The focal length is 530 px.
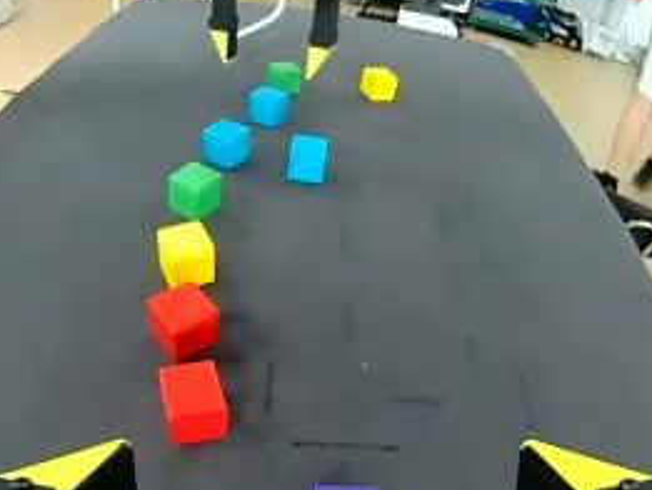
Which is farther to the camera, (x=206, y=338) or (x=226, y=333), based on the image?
(x=226, y=333)

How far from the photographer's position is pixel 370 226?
0.422 m

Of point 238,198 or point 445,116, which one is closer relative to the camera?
point 238,198

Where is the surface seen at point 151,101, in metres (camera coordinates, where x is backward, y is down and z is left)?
(-0.536, -0.156, 0.189)

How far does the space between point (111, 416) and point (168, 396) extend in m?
0.047

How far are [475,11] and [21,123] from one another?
4.150m

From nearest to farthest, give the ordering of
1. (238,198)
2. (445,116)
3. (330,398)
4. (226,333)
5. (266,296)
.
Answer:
(330,398), (226,333), (266,296), (238,198), (445,116)

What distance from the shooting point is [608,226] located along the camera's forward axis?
0.488 metres

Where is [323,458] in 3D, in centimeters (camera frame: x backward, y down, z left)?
(-26.4, 11.3, 0.2)

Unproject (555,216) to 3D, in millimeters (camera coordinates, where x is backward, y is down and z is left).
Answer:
(-483, -29, -224)

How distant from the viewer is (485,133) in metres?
0.595

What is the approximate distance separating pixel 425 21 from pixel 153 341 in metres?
2.701

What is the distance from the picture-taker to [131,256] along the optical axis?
14.01 inches

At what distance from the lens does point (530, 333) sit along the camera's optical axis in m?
0.357

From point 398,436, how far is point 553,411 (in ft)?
0.356

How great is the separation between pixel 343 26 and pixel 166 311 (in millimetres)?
687

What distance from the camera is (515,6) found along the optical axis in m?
3.908

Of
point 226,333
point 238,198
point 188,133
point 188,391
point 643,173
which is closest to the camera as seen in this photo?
point 188,391

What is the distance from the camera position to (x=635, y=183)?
7.708 ft

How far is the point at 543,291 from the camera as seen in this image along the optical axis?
1.295 feet

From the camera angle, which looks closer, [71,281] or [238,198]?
[71,281]

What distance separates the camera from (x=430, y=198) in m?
0.468

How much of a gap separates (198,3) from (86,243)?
0.643 meters
